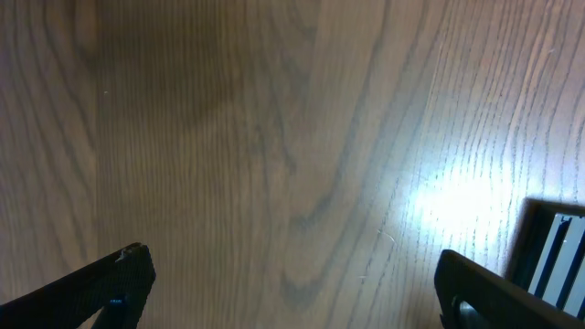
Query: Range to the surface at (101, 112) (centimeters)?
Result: around 25.4 centimeters
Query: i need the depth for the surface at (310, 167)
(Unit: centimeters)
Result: around 25.4 centimeters
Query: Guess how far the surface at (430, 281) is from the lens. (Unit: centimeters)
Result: around 27.0 centimeters
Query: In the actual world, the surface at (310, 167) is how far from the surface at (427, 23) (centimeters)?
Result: around 14.4 centimeters
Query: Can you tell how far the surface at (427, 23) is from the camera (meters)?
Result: around 0.225 meters
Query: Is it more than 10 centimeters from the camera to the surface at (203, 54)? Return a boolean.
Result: true
